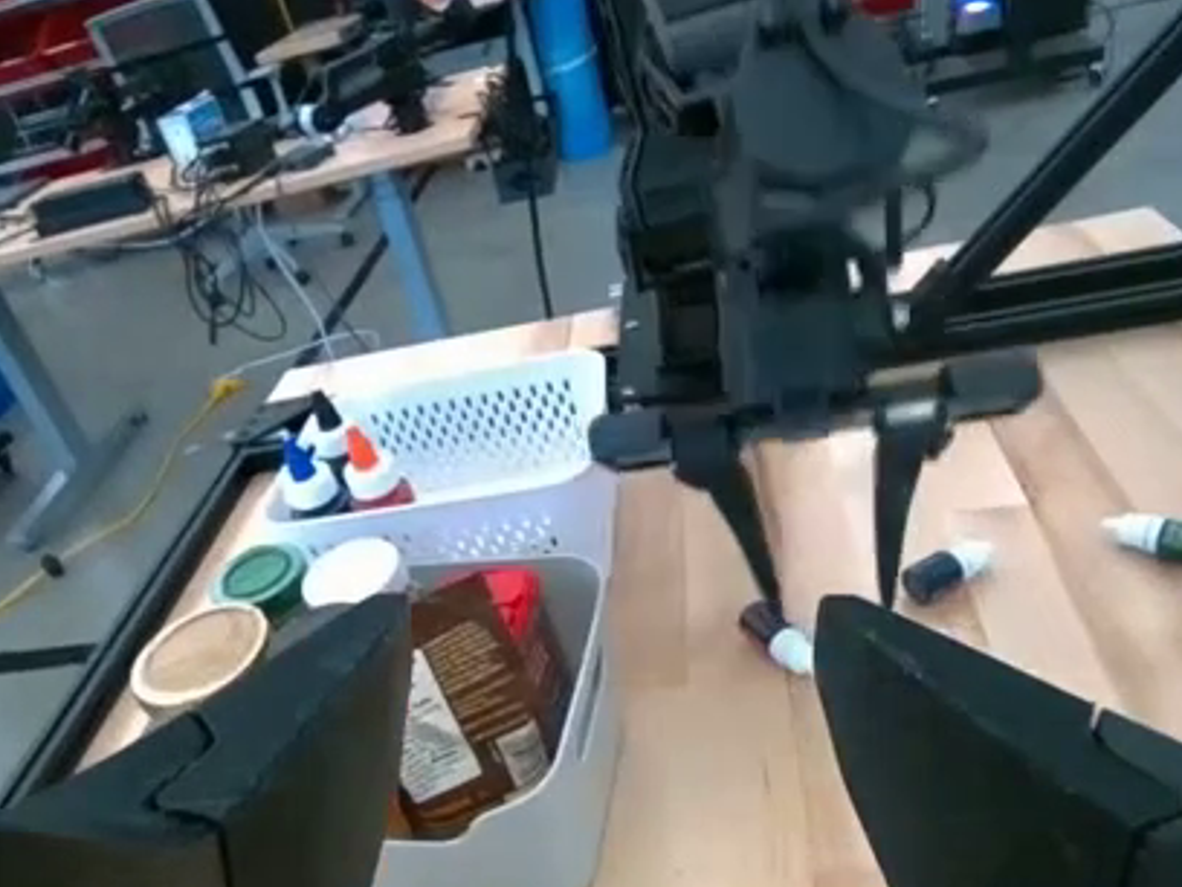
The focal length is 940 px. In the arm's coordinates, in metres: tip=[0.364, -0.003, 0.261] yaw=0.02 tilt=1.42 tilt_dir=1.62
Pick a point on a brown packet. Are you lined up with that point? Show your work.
Brown packet: at (485, 714)
Where the gripper would land if it went straight down: below the picture
Gap right in the picture: about -0.074 m
Gap up in the picture: about 0.197 m
Picture right, in the arm's axes = (cos(yaw), sin(yaw)) = (cos(0.02), sin(0.02)) = (1.000, 0.020)
Picture up, in the arm's axes = (-sin(yaw), cos(yaw)) = (-0.020, 1.000)
Move = gap right * picture right + gap up * picture up = -0.074 * (1.000, 0.020) + 0.197 * (-0.020, 1.000) = (-0.078, 0.196) m
Target = tip + move = (0.364, -0.003) + (-0.078, 0.196) = (0.286, 0.193) m
Length of the move = sqrt((-0.078)^2 + 0.196^2) = 0.211 m
Lined up (within 0.02 m)? 0.211 >= 0.02, so no
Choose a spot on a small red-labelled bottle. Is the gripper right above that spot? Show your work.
Small red-labelled bottle: at (375, 482)
Where the gripper would land if it went straight down: below the picture
Gap right in the picture: about -0.134 m
Gap up in the picture: about 0.356 m
Picture right, in the arm's axes = (cos(yaw), sin(yaw)) = (cos(0.02), sin(0.02)) = (1.000, 0.020)
Picture up, in the arm's axes = (-sin(yaw), cos(yaw)) = (-0.020, 1.000)
Move = gap right * picture right + gap up * picture up = -0.134 * (1.000, 0.020) + 0.356 * (-0.020, 1.000) = (-0.141, 0.353) m
Target = tip + move = (0.364, -0.003) + (-0.141, 0.353) = (0.223, 0.350) m
Length of the move = sqrt((-0.141)^2 + 0.353^2) = 0.380 m
Lined up (within 0.02 m)? 0.380 >= 0.02, so no
